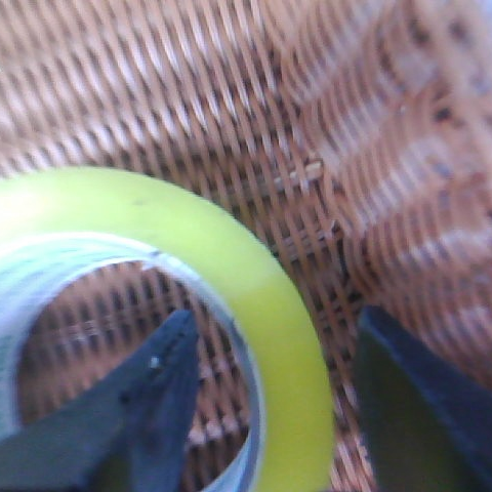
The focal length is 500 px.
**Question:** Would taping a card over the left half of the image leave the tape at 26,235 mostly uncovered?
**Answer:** no

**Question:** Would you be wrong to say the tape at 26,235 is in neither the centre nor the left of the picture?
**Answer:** yes

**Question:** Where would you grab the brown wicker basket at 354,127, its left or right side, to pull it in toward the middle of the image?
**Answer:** left

